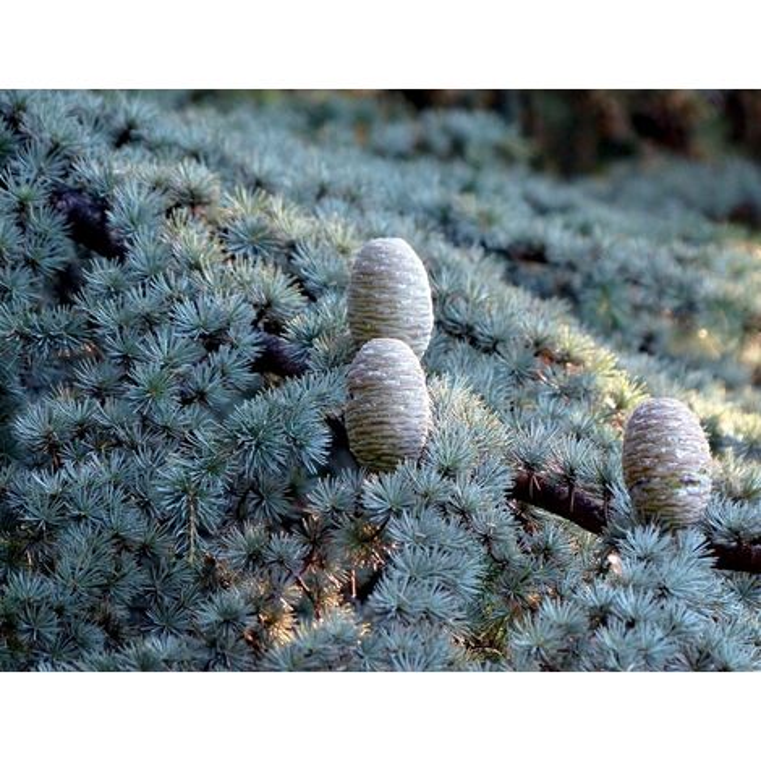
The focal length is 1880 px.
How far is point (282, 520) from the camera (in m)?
1.090
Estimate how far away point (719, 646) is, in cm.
98.9
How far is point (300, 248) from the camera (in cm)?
127.3
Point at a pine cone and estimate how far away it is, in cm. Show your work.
Position in the image: (387, 405)
Opposite edges: (386, 468), (387, 339)
Apparent size = sqrt((387 - 386)^2 + (468 - 339)^2) = 129 px
True size: about 7.3 cm
Distance from the camera = focal length * true size / apparent size = 1880 * 7.3 / 129 = 106.4 cm
